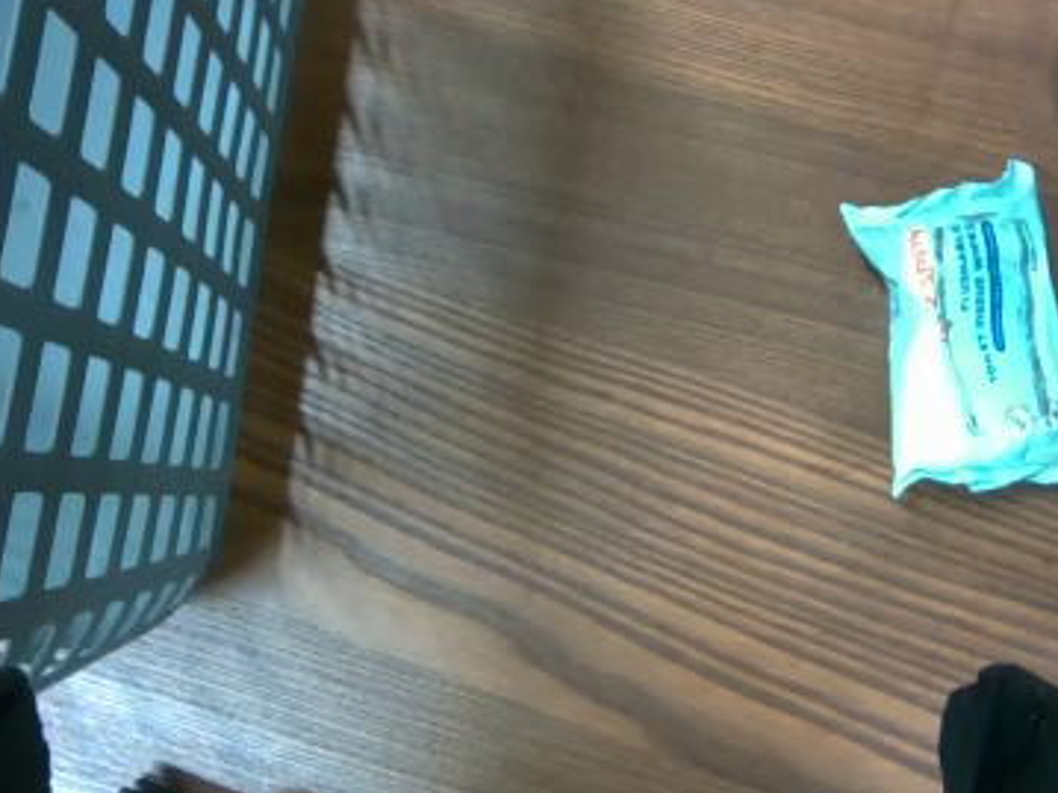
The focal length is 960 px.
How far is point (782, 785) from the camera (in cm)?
37.6
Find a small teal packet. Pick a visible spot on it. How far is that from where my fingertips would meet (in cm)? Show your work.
Where the fingertips would meet: pixel (499, 718), depth ≈ 9.5 cm
Small teal packet: pixel (988, 387), depth ≈ 35.6 cm
Forward = object depth - fingertip depth = 35.6 - 9.5 = 26.1 cm
Right of the fingertips ≈ 18.0 cm
Down from the fingertips ≈ -3.1 cm
Total distance = √(forward² + right² + down²) = √(26.1² + 18.0² + (-3.1)²) = 31.9 cm
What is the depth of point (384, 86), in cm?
44.1
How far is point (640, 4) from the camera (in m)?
0.433
